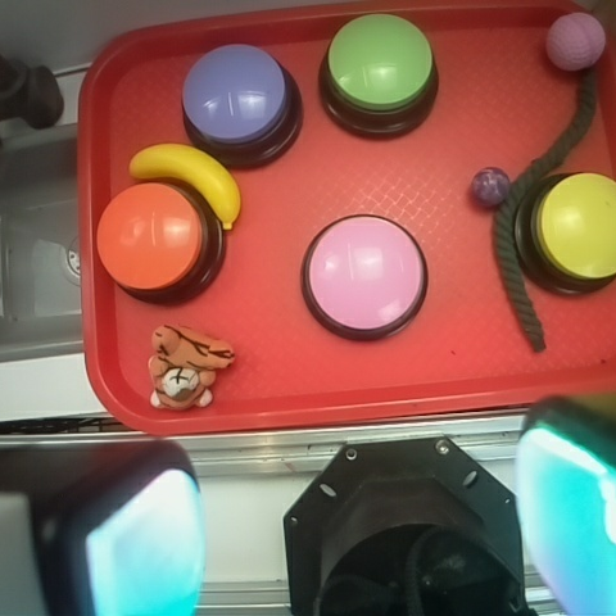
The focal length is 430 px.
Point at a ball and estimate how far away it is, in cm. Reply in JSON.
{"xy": [490, 189], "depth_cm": 28.9}
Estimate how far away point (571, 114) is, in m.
0.313
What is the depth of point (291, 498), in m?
0.287
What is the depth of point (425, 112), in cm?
30.2
